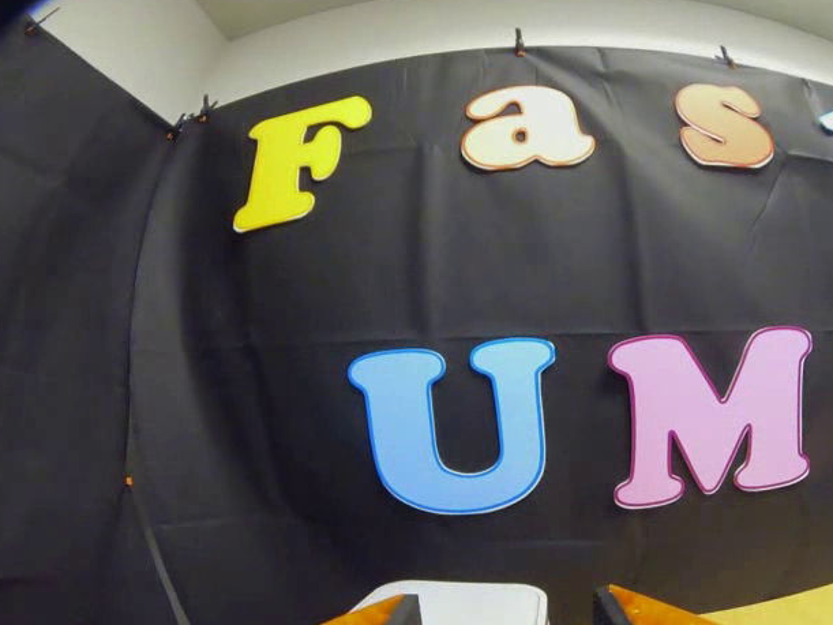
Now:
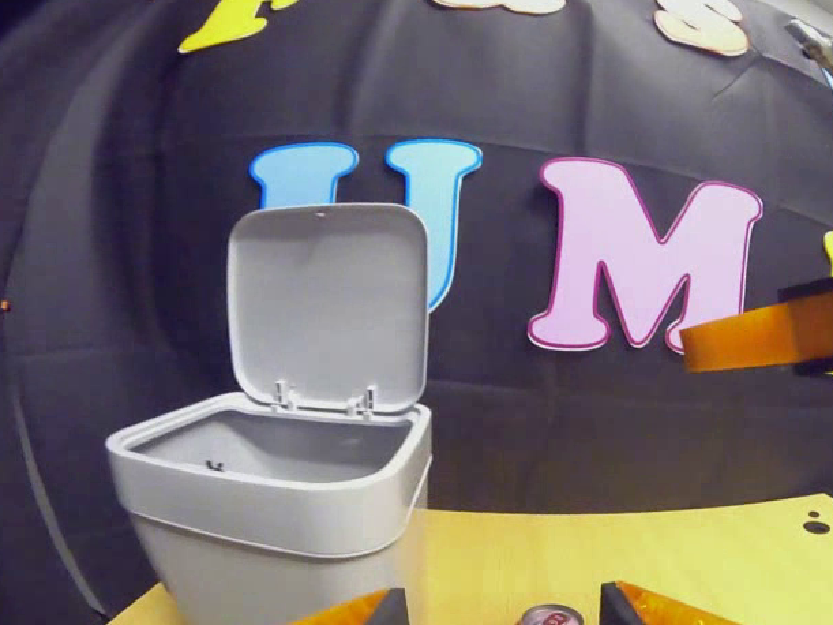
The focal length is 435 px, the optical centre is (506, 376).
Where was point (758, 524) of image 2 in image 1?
[827, 603]
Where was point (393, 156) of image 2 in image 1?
[476, 359]
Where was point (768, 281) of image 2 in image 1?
[821, 403]
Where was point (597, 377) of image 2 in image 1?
[676, 513]
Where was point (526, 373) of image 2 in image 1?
[615, 524]
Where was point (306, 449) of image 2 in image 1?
hidden
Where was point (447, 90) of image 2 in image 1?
[510, 278]
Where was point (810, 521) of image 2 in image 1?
out of view
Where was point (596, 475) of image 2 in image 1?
[686, 594]
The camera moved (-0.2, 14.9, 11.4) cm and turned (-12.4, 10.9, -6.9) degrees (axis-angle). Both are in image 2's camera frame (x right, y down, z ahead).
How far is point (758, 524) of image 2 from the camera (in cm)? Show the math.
In image 1: (827, 603)
Lens distortion: too large to triangulate
Depth ≈ 67.2 cm
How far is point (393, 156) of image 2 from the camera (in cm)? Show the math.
In image 1: (476, 359)
Lens distortion: too large to triangulate
Depth ≈ 52.4 cm
